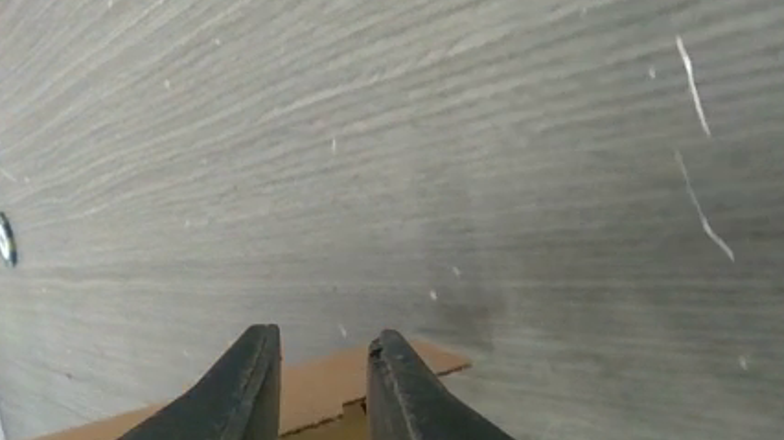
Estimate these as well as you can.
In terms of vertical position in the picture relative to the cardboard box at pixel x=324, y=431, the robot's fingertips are further up.
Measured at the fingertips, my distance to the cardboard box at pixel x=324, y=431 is 2.3 cm.
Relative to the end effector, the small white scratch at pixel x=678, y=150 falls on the right.
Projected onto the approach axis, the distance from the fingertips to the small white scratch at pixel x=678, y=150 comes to 2.0 cm.
